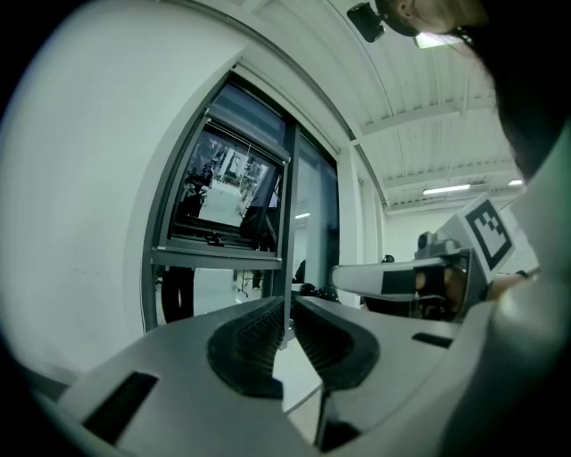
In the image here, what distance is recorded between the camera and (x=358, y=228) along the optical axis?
1.383 meters

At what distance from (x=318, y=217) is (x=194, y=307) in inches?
58.09

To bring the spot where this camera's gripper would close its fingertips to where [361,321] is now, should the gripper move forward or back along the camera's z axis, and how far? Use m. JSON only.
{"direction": "back", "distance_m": 0.052}

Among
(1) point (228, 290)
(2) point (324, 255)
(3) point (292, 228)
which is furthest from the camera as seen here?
(2) point (324, 255)

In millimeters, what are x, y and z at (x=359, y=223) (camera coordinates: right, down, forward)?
(838, -54, 1440)

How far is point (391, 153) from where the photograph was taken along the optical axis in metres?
1.782

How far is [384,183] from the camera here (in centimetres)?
254.9

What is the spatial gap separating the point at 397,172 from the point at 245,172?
9.840 ft

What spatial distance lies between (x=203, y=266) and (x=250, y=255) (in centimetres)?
25.4

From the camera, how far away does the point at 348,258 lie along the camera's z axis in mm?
1359

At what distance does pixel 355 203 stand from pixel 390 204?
3.064 meters

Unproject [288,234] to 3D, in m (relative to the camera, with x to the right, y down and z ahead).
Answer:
(0.010, 0.041, 0.908)

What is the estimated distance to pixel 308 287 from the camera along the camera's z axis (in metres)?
1.319

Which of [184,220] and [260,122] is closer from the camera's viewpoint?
[184,220]

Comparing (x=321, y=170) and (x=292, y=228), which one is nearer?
(x=292, y=228)

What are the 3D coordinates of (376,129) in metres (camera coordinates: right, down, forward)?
(1.139, -1.265, 1.310)

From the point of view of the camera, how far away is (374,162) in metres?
1.975

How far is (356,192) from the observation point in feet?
4.846

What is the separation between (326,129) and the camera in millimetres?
1370

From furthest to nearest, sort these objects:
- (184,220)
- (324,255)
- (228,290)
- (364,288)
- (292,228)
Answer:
1. (324,255)
2. (292,228)
3. (228,290)
4. (184,220)
5. (364,288)

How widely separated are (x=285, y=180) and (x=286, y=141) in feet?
1.564

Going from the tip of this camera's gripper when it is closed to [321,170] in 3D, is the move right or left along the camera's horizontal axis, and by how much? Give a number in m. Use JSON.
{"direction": "right", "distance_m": 0.466}

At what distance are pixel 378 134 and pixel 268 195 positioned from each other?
5.564 ft

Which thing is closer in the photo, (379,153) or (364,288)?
(364,288)

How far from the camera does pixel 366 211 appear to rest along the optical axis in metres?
2.212

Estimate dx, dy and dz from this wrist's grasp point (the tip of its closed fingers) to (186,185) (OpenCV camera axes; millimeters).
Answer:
(-496, -264, 441)

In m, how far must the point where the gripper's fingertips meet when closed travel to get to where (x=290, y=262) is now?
0.803
